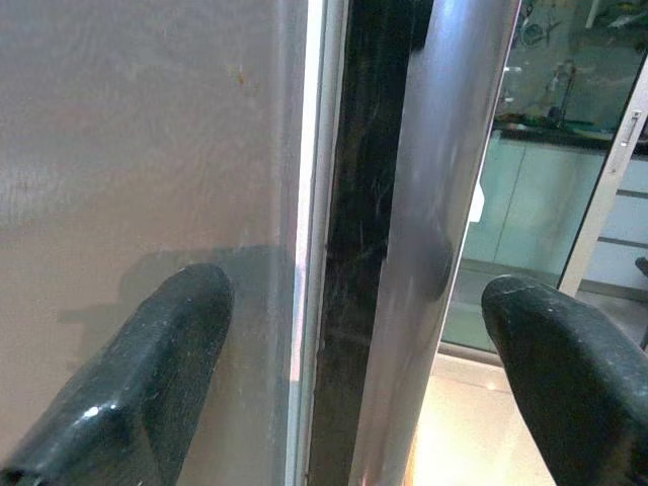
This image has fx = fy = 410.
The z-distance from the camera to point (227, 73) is 3.3 inches.
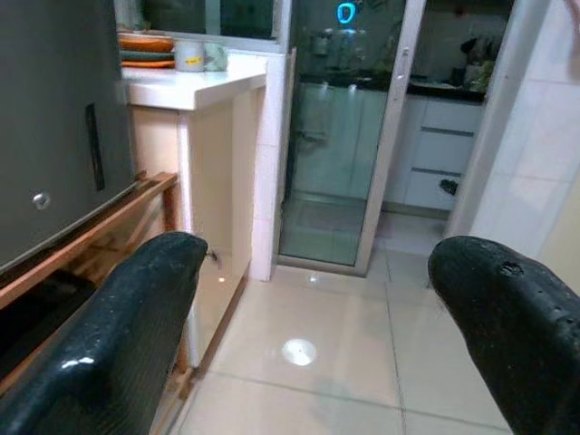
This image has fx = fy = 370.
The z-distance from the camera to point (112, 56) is 19.8 inches.
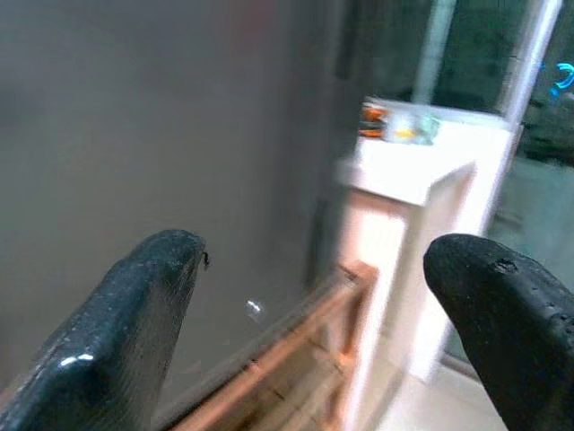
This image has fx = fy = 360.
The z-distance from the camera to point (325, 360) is 25.8 inches.
